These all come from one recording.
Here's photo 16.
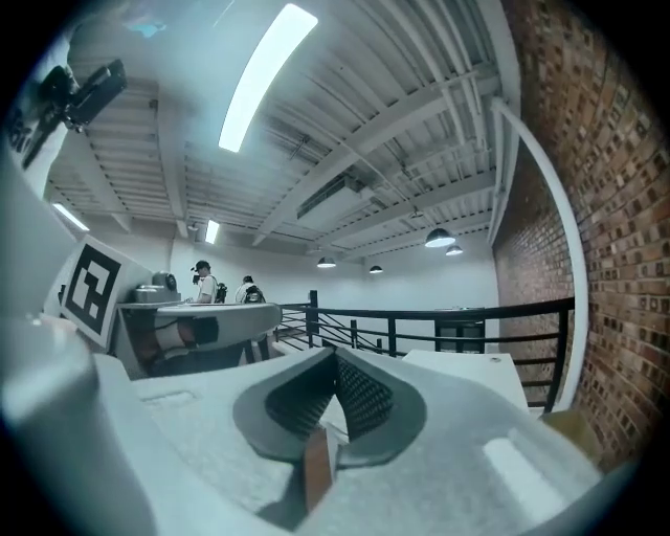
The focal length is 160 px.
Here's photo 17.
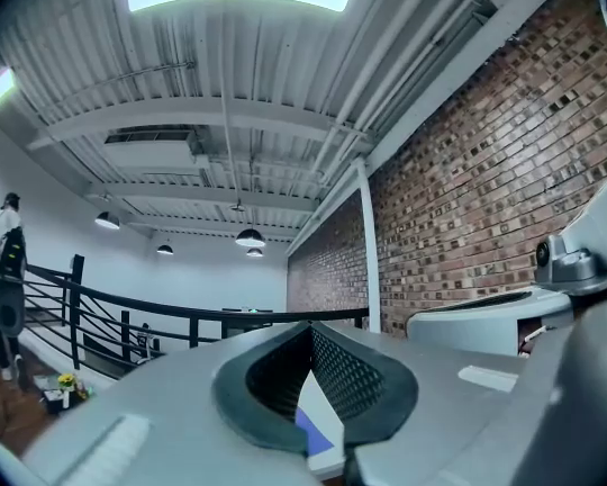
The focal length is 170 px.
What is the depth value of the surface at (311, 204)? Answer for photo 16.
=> ~2.76 m
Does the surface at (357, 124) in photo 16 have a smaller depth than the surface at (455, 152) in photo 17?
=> No
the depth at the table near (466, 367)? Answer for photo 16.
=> ~0.57 m
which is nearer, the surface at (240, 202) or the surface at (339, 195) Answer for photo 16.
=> The surface at (339, 195)
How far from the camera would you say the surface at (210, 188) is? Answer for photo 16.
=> ~2.16 m
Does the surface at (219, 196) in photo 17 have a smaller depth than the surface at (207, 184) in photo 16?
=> No
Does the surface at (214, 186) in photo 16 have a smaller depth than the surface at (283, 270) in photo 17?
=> Yes
